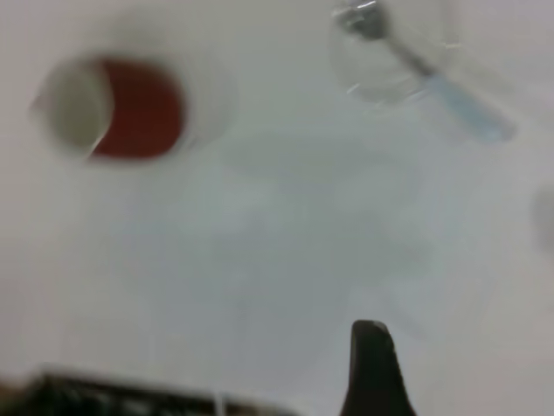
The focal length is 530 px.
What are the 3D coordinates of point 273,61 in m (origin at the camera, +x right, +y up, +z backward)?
(-0.002, 0.116, -0.423)

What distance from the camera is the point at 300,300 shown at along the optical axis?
1.444 ft

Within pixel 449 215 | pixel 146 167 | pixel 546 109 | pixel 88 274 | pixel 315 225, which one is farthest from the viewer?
pixel 88 274

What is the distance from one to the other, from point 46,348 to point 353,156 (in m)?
0.42

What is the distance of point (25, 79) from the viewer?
1.851 ft

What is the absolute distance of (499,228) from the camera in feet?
1.19

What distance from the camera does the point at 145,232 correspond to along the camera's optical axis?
0.51m

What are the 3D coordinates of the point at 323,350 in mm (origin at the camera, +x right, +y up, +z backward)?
(38, -116, -435)

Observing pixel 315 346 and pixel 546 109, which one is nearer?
pixel 546 109

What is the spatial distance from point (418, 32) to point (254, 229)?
0.653 ft

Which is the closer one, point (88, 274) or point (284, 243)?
point (284, 243)

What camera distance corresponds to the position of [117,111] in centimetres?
39.4

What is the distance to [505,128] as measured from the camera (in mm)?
351

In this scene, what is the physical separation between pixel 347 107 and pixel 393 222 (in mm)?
93

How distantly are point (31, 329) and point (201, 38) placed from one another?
390mm

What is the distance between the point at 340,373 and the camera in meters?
0.43

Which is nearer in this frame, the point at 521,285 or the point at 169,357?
the point at 521,285

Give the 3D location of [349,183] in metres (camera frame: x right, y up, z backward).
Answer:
(0.055, 0.018, -0.407)

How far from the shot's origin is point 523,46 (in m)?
0.34

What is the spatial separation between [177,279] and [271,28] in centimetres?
24.0

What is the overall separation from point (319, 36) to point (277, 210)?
0.458 feet

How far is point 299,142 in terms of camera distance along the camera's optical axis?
0.42m

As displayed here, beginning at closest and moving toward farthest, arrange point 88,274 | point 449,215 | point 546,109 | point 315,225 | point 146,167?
point 546,109
point 449,215
point 315,225
point 146,167
point 88,274
